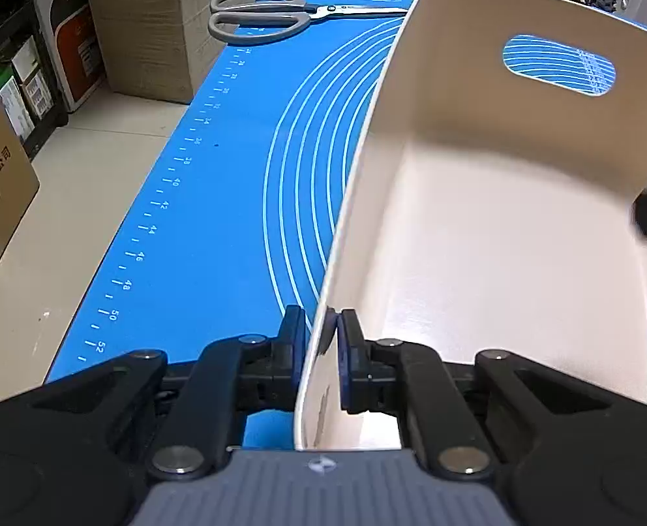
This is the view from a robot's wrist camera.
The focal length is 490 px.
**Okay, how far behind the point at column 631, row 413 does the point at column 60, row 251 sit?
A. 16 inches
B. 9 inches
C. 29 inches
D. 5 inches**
C

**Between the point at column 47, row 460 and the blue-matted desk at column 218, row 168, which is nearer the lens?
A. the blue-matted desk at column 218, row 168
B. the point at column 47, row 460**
B

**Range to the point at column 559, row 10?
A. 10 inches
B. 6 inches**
A

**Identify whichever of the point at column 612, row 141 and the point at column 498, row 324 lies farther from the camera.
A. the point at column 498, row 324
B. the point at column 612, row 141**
B

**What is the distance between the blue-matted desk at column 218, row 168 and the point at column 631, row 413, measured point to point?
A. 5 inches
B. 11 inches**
B

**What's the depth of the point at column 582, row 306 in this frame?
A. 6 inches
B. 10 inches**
B

